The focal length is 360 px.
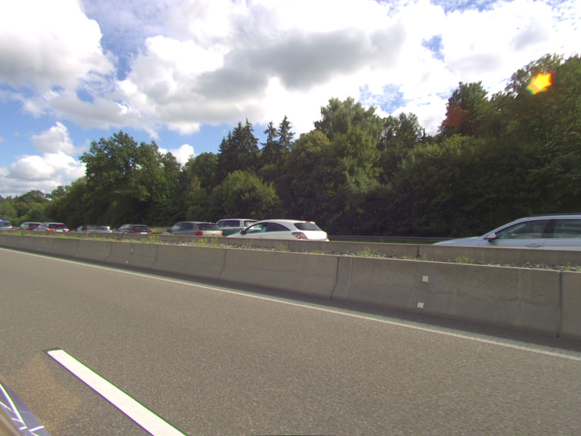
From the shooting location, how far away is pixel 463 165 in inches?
1230

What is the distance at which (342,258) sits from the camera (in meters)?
6.90

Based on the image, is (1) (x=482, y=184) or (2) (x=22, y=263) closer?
(2) (x=22, y=263)

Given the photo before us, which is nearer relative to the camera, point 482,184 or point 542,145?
point 542,145

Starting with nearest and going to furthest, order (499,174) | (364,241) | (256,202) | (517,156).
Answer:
(364,241) < (517,156) < (499,174) < (256,202)

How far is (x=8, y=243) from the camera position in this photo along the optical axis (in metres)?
24.9

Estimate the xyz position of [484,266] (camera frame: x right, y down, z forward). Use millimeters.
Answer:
(2835, 688, 5249)

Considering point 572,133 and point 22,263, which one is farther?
point 572,133

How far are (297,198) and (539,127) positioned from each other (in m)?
26.2

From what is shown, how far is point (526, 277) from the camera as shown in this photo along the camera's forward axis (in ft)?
16.2

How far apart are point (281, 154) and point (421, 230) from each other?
4853 centimetres

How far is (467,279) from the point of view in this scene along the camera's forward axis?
535cm

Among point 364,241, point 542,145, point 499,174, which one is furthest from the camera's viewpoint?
point 499,174

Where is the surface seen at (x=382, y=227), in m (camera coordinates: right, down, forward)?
(9.67, 0.92, 37.70)

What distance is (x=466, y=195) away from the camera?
31480 mm

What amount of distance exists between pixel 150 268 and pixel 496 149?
3093cm

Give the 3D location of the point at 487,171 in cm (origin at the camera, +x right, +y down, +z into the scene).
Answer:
(1711, -391, 3128)

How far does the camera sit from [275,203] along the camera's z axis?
167 feet

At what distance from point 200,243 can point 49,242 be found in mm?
12239

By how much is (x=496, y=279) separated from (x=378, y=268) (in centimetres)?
186

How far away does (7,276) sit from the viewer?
10508 millimetres

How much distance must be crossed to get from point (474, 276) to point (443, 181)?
97.9 ft

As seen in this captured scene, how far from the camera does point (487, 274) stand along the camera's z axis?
17.2 feet
